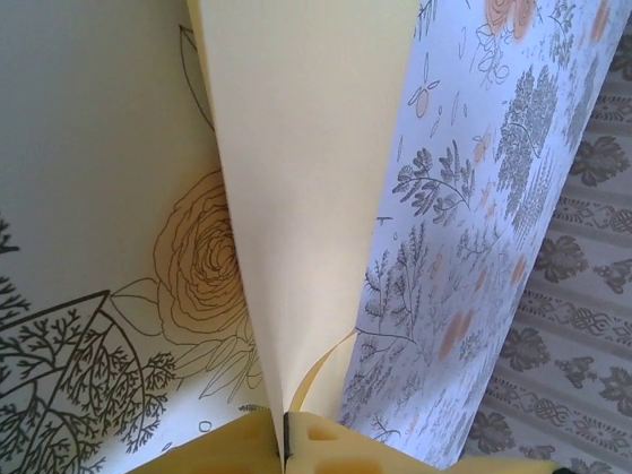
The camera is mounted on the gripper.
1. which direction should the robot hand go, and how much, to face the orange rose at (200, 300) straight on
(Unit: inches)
0.7 left / 0.9 up
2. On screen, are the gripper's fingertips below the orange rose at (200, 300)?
yes
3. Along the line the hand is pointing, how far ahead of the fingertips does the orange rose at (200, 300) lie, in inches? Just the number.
0.6
